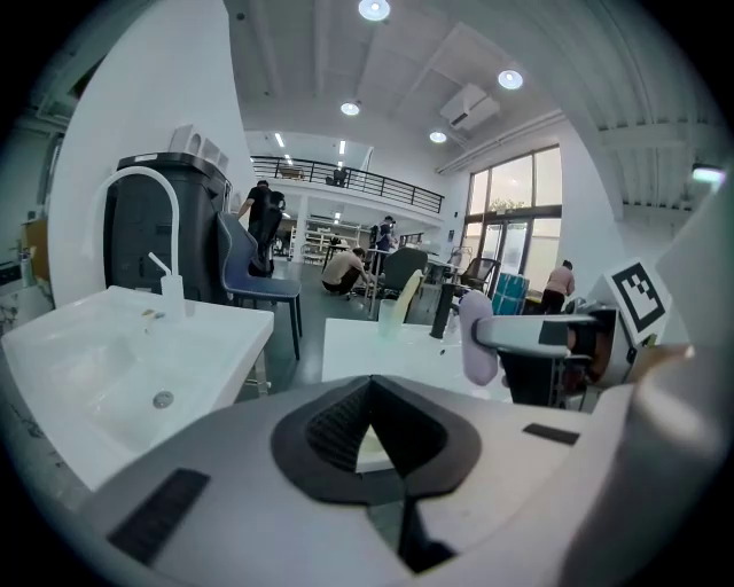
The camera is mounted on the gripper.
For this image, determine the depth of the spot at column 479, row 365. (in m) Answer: 0.13
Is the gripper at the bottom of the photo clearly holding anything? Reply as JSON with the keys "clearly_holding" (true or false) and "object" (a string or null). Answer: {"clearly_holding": false, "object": null}
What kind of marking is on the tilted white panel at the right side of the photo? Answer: It has a black and white square marker pattern, like a coded tag.
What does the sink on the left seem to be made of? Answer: It seems to be made of glossy white ceramic or a similar material.
